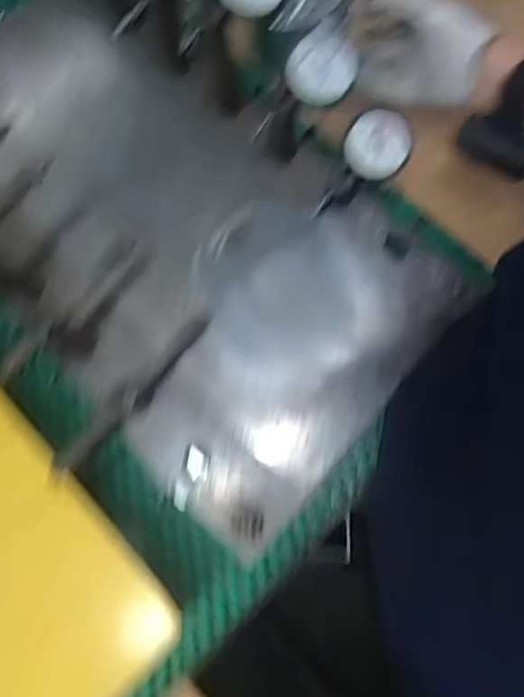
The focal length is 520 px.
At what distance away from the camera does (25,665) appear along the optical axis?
0.697 meters

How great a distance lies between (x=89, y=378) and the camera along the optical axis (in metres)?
0.422

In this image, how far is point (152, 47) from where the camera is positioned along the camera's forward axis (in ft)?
1.576

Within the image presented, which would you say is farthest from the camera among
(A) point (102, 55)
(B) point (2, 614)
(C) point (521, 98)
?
(B) point (2, 614)

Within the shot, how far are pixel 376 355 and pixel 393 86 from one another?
301 millimetres

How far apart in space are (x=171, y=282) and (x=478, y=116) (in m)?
0.311

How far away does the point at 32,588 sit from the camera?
734 mm

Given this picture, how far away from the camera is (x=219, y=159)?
1.437 feet

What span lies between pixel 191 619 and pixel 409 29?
60.1 cm

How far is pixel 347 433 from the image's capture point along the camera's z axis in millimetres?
428

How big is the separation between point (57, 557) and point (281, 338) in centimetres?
52.7

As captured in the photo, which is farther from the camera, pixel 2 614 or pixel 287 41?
pixel 2 614

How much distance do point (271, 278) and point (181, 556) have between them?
0.292 metres

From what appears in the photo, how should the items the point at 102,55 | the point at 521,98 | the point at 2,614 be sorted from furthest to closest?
the point at 2,614, the point at 102,55, the point at 521,98

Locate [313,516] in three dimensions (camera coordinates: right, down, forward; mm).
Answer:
(53, 160, 519)

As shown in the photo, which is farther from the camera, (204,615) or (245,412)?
(204,615)

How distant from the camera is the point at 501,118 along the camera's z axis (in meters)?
0.433

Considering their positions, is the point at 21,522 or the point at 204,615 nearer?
the point at 204,615

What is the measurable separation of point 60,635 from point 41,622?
0.030 metres

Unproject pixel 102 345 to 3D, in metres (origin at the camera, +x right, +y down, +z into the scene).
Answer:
(-0.125, -0.005, 0.425)

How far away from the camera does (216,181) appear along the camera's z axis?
17.07 inches

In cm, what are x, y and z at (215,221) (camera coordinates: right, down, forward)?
(-3.6, -10.7, 42.4)

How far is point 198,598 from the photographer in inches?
20.75
